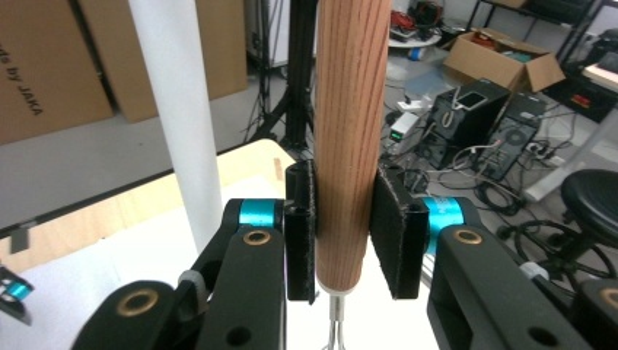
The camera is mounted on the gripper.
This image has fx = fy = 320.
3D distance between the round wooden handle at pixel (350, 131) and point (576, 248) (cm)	128.2
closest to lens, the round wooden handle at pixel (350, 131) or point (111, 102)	round wooden handle at pixel (350, 131)
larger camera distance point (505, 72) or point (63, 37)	point (505, 72)
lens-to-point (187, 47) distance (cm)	9.7
